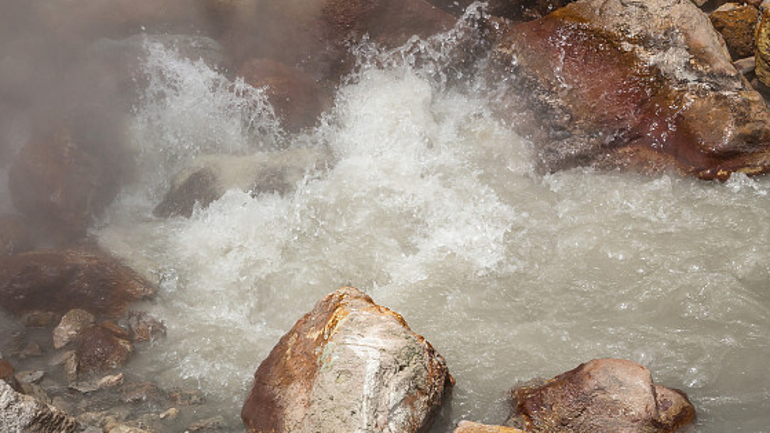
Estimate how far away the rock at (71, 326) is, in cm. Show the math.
Opposite edges: (53, 348), (92, 313)
Real size ~ 32.7 cm
Size in the image = sqrt((92 - 53)**2 + (348 - 313)**2) = 52 px
Focal length ~ 770 px
Distance from the camera = focal length * real size / size in the image = 770 * 32.7 / 52 = 484.2 cm
